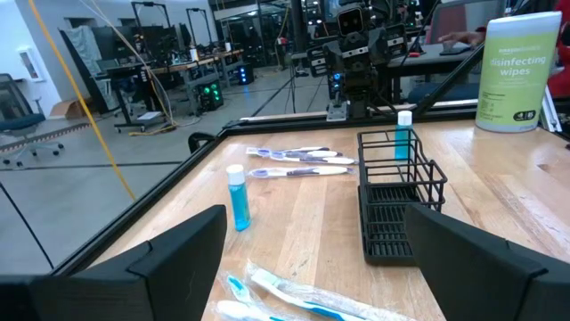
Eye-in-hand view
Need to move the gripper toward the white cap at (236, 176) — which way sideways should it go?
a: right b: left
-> b
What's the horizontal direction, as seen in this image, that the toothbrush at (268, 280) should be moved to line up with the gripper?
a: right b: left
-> a
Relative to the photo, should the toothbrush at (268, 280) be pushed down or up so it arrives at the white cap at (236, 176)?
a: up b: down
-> a
